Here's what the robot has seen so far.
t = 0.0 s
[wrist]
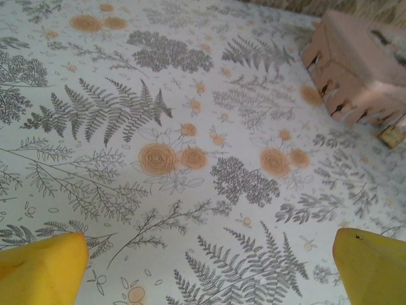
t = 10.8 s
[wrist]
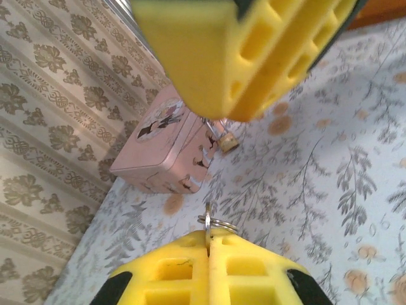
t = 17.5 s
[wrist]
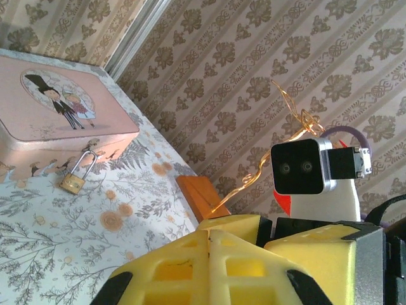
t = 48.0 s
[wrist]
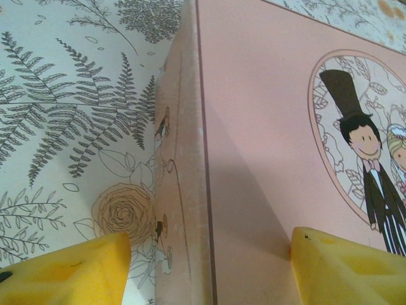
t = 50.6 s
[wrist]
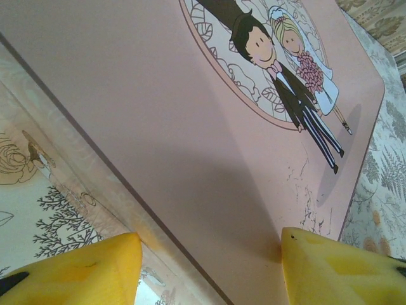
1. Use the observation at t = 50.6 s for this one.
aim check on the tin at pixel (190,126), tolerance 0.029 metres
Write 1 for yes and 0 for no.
0
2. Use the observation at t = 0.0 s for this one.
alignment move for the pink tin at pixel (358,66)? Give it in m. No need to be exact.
Slide 0.22 metres right and 0.03 metres up.
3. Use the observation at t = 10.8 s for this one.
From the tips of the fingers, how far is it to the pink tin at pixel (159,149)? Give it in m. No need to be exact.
0.32 metres away.
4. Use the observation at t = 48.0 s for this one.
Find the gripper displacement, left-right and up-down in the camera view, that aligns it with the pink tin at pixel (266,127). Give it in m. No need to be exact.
0.02 metres right and 0.04 metres up in the gripper's own frame.
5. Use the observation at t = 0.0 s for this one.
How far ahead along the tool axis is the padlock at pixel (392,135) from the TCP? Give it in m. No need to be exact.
That'd be 0.29 metres.
